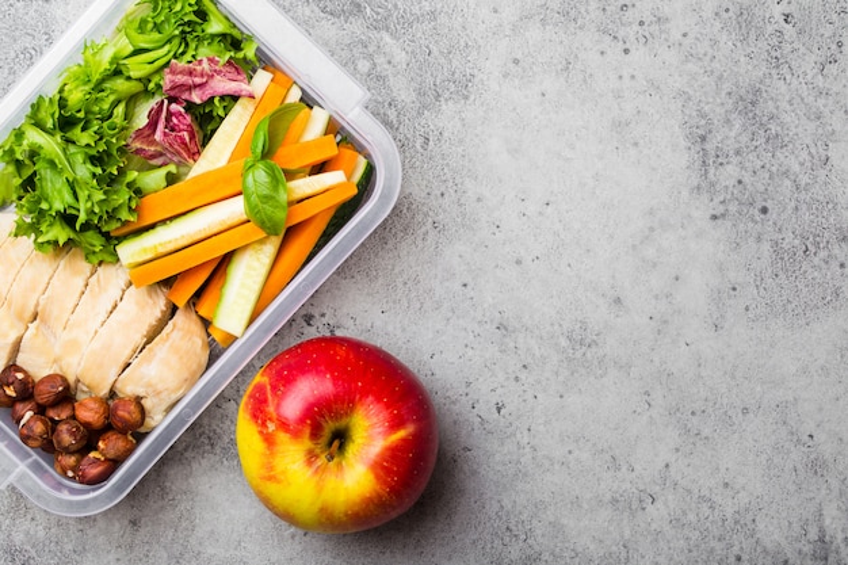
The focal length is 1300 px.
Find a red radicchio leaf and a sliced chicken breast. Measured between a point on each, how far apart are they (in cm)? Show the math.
Red radicchio leaf: pixel (205, 80), depth: about 51.0 cm
Sliced chicken breast: pixel (54, 315), depth: about 51.9 cm
Offset in the image plane: about 11.1 cm
Depth offset = 51.9 - 51.0 = 0.9 cm
Distance = sqrt(offset in the image plane^2 + depth offset^2) = sqrt(11.1^2 + 0.9^2) = 11.1 cm
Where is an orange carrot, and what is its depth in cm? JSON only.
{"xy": [233, 239], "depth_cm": 50.8}
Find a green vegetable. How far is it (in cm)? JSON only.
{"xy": [268, 172], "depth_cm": 49.3}
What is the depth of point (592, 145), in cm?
55.1
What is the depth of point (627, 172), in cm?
55.1
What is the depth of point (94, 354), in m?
0.514
